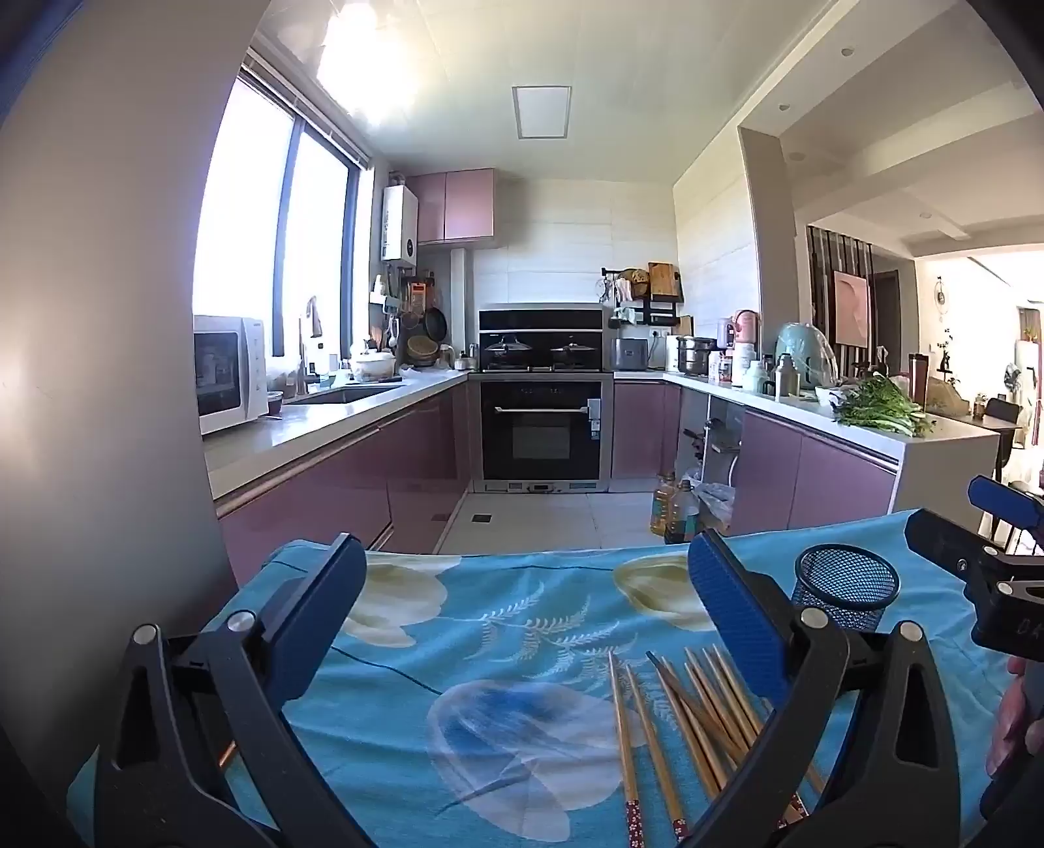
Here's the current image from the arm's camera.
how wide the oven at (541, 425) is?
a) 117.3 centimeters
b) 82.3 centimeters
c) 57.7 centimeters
b
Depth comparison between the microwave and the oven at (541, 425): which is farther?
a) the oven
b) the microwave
a
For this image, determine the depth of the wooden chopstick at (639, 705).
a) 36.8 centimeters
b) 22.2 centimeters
b
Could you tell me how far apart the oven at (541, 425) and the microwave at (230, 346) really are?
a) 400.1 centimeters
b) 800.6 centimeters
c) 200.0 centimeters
c
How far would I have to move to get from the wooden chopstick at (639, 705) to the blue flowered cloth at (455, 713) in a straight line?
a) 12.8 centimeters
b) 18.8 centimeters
a
